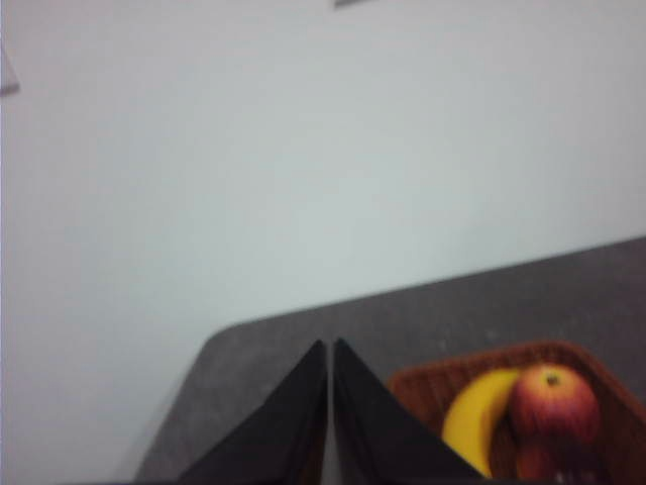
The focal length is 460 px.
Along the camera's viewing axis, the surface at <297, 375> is 10.1 centimeters out.
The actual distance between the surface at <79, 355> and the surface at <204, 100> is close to 52.0 centimeters.
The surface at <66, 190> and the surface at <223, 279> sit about 28.9 centimeters from each other.
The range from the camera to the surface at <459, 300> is 73.6 centimeters.
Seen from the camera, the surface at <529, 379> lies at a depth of 40.5 centimeters.
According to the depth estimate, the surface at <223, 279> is 80.9 centimeters from the camera.
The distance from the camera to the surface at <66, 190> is 74.6 centimeters.
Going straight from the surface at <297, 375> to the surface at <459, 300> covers 67.4 centimeters.
